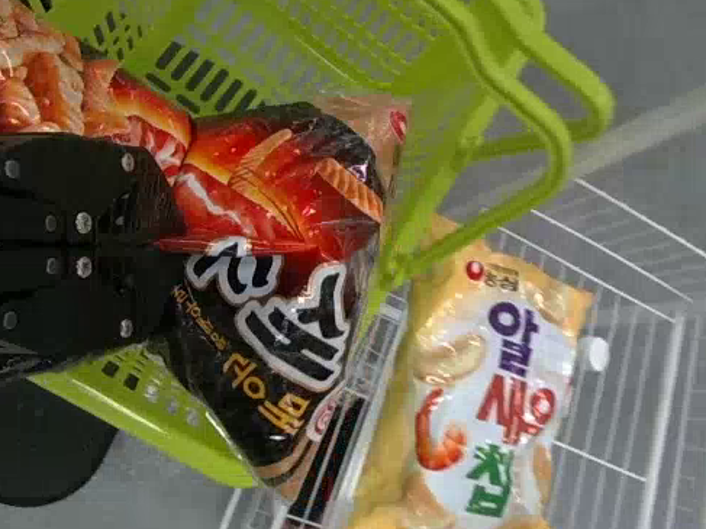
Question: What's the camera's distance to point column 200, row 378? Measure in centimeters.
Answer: 18.4 cm

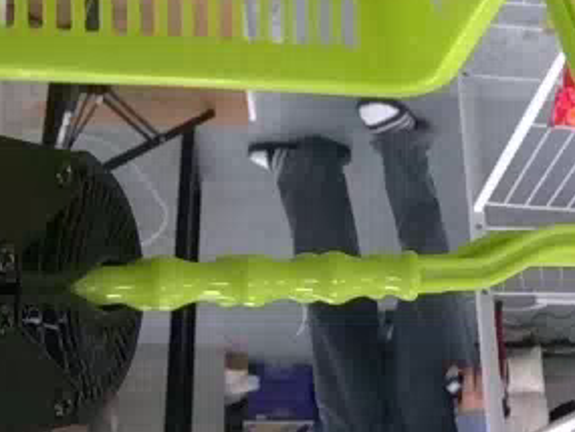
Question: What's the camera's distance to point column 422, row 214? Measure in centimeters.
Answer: 175.7 cm

